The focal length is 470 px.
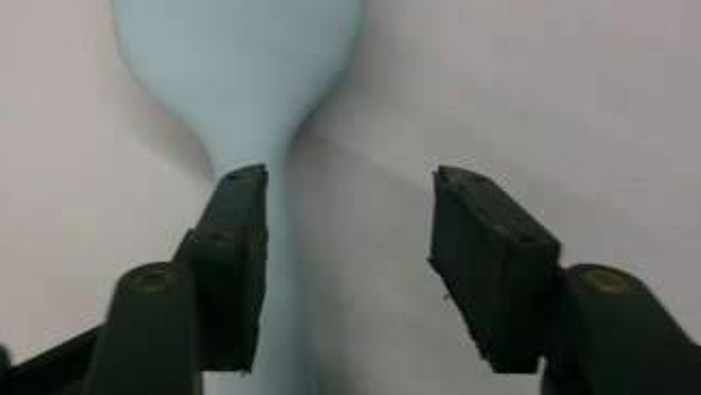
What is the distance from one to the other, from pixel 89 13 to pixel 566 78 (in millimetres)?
167

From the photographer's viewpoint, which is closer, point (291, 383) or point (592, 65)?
point (291, 383)

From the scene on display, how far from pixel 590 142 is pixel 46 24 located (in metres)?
0.192

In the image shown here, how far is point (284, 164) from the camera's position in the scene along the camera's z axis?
0.362ft

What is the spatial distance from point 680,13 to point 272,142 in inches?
5.97

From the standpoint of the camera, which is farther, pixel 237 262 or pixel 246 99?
pixel 246 99

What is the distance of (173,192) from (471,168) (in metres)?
0.100

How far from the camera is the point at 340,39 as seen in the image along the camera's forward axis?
10.4 centimetres

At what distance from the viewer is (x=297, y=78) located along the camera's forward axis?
0.103 metres

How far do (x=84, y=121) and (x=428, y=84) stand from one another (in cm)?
11.8

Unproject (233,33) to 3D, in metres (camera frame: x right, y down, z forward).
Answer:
(-0.026, -0.036, 0.099)

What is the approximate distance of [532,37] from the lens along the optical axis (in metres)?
0.162

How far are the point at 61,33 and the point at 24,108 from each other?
2.9cm

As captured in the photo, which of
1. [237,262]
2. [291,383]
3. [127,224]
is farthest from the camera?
[127,224]

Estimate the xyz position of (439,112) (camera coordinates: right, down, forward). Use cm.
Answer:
(3.0, -2.9, 15.8)

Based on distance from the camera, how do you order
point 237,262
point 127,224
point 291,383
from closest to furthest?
point 237,262, point 291,383, point 127,224

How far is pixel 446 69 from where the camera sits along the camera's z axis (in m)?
0.160

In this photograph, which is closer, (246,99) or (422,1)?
(246,99)

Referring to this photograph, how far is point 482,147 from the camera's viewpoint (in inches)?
6.24

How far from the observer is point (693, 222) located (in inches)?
6.31

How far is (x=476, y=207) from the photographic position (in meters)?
0.082

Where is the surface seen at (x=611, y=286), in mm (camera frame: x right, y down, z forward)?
(36, 12, 69)

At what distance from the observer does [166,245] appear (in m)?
0.151
